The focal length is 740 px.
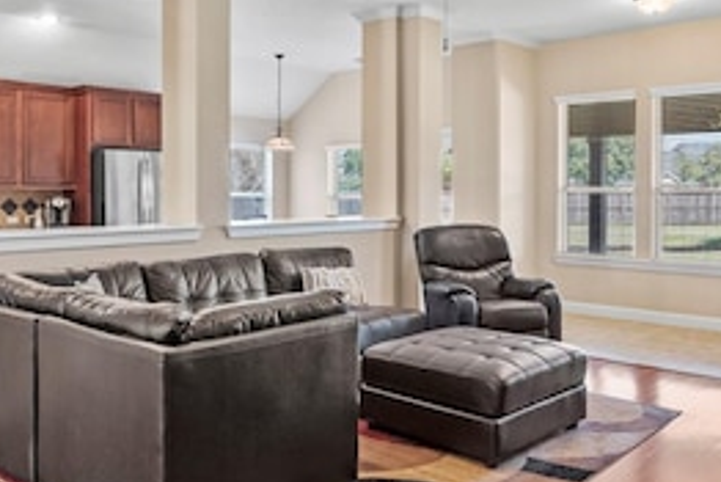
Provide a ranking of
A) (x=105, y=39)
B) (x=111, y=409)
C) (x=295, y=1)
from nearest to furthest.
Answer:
(x=111, y=409) → (x=295, y=1) → (x=105, y=39)

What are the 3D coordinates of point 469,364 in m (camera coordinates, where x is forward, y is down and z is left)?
(3.60, 0.59, -0.54)

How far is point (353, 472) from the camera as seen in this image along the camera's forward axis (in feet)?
10.4

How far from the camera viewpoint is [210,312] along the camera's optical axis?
2726mm

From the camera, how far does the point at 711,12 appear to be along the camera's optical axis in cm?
656

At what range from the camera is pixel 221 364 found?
8.57ft

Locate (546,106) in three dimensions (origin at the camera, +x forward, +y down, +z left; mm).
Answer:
(8044, -1513, -2075)

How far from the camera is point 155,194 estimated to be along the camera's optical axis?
8331 millimetres

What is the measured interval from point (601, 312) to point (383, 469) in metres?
4.87

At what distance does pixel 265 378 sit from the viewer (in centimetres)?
277

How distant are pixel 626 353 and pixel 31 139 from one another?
20.3 ft

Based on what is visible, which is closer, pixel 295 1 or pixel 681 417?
pixel 681 417

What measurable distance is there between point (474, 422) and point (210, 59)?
305 centimetres

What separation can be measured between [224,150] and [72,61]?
11.4 ft

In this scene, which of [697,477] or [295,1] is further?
[295,1]

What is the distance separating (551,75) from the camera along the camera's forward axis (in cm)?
798

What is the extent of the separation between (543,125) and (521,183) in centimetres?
71

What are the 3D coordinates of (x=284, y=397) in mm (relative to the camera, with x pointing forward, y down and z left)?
(2846, 589, 282)

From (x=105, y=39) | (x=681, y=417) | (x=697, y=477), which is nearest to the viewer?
(x=697, y=477)

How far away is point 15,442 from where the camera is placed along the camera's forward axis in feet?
10.8

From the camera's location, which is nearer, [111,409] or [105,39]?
[111,409]

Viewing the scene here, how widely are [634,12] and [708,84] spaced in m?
1.02

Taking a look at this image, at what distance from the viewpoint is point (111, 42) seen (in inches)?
302
